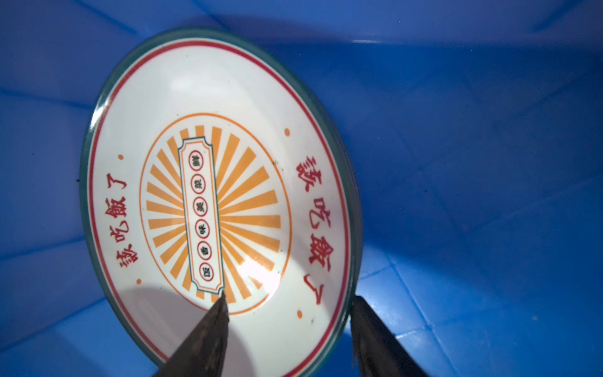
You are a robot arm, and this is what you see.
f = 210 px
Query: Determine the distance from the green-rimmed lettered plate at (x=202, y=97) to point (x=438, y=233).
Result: about 147 mm
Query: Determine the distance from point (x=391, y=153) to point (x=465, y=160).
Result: about 33 mm
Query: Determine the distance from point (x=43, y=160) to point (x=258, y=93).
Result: about 148 mm
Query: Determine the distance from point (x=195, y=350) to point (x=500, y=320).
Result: about 137 mm
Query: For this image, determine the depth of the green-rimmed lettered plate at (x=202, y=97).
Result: about 123 mm
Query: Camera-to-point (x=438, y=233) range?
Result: about 109 mm
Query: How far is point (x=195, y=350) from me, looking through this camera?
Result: about 63 mm
